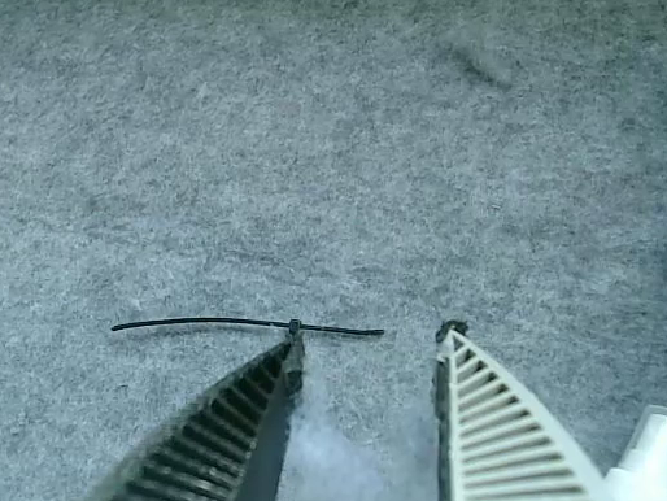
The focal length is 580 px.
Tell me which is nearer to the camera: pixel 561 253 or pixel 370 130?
pixel 561 253

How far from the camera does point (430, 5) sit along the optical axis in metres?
0.281

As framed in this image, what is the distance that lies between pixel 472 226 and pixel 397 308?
45 mm

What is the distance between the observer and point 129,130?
28.2cm

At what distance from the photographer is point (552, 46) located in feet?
0.857

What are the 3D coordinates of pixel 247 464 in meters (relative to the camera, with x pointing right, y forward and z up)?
(-0.014, 0.096, -0.036)

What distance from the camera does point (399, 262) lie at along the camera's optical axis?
0.234 m

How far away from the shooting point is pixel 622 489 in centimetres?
17.6

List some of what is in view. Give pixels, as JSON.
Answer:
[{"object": "thin black cable tie", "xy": [244, 322]}]

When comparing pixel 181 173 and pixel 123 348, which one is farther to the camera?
pixel 181 173

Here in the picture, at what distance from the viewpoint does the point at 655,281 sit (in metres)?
0.215

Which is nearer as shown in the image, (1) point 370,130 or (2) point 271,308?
(2) point 271,308

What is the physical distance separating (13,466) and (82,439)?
0.097ft

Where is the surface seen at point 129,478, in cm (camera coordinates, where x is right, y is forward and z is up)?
(-3.1, 8.7, -3.5)

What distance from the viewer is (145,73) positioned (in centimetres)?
29.4

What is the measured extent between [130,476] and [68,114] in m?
0.249

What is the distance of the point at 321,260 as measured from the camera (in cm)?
24.0

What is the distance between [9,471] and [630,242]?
254mm
